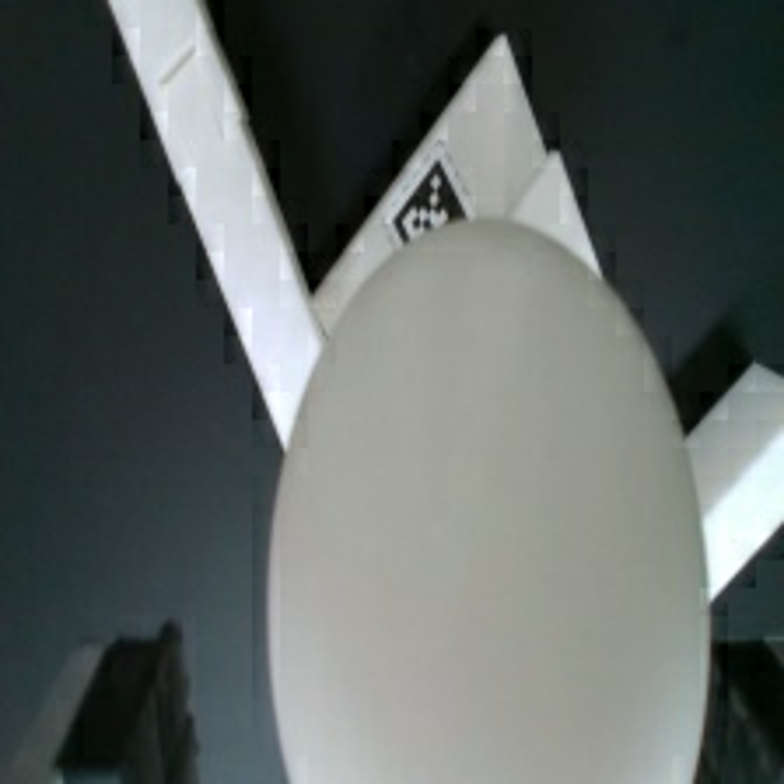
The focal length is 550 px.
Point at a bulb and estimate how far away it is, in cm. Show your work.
Pixel: (456, 526)
Edge pixels: (278, 502), (698, 502)
Size in pixels = 698 − 278 = 420 px
Actual size ≈ 5.9 cm
Depth = focal length × actual size / size in pixels = 550 × 5.9 / 420 = 7.7 cm
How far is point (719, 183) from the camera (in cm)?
22.2
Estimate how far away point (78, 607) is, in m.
0.203
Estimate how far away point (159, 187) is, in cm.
18.8
